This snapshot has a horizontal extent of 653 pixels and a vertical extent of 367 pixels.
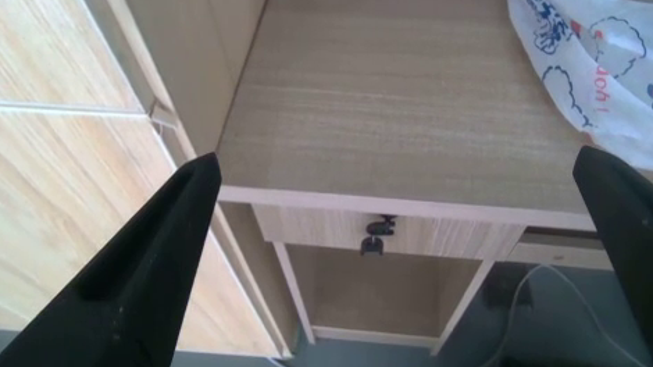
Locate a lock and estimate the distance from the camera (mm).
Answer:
(375,235), 457 mm

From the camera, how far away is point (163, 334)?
3.83 inches

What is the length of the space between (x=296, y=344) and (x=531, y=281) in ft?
1.834

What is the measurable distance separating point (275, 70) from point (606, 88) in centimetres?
32.2

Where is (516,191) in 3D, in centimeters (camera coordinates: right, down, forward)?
(17.0, 0.7, 40.7)

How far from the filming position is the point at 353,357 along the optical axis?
989 millimetres

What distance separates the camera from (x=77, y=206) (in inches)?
18.14

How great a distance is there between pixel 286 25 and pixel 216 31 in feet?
0.480

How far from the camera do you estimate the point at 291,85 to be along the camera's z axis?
49.4 cm

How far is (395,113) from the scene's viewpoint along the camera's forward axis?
0.466 metres

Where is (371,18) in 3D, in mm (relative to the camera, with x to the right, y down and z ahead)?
(54, -196, 553)

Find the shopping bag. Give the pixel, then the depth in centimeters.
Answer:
[643, 59], 37.0 centimeters

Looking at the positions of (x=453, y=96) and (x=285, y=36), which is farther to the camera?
(x=285, y=36)

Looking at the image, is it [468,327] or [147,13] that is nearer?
[147,13]

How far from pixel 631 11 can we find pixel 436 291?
0.674 meters

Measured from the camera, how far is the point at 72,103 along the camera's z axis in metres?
0.331

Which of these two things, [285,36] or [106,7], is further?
[285,36]

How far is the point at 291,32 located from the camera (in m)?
0.542

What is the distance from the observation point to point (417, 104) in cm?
47.1
